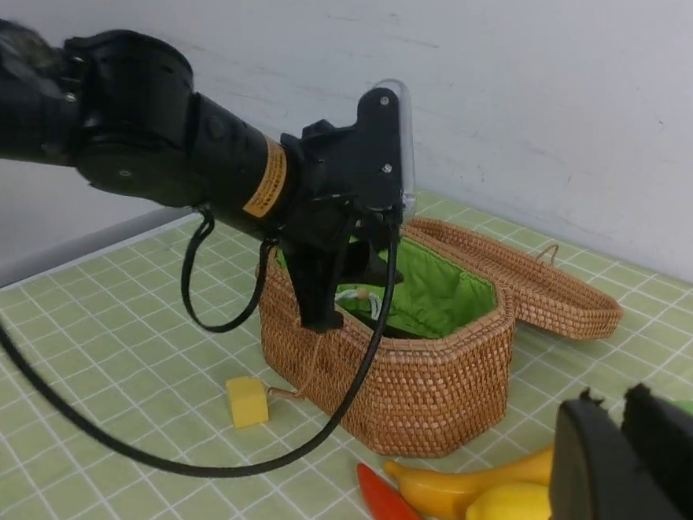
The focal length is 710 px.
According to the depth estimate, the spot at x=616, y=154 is 923 millimeters from the camera.
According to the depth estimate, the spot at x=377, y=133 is 423 millimeters from the camera.
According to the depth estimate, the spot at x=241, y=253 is 1024 millimeters from the camera.
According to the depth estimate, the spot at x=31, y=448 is 690 millimeters from the camera.
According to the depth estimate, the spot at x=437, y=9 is 1041 millimeters from the camera.
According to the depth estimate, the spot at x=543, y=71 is 955 millimeters from the camera.
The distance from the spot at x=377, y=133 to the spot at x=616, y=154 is 599 millimeters.
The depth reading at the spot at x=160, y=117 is 351 millimeters.
